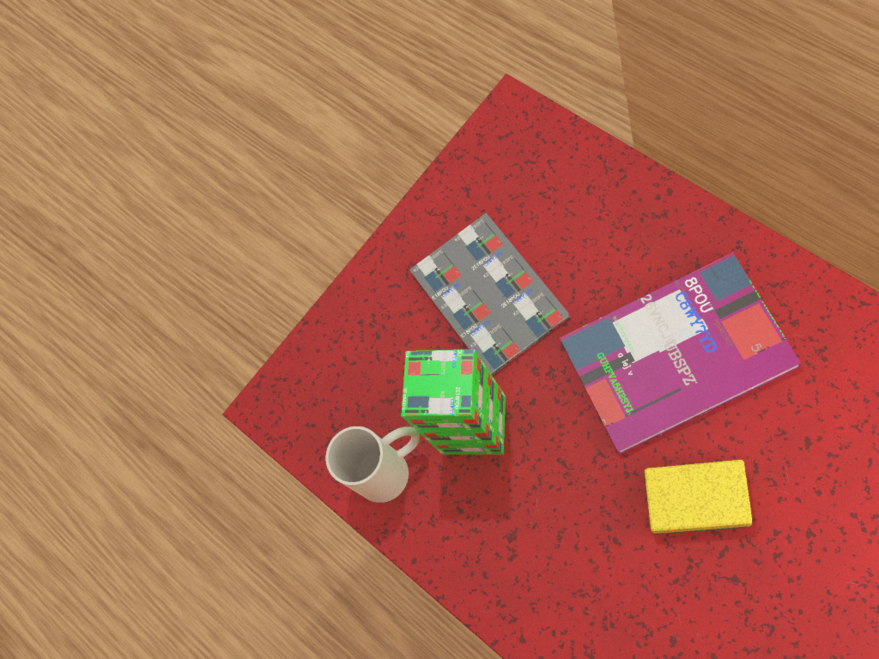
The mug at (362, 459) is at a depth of 1.29 m.
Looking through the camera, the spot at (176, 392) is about 2.17 m away.
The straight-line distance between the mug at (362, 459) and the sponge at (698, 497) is 0.40 m.
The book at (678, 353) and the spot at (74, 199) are 1.64 m apart.
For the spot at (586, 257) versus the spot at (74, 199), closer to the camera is the spot at (586, 257).
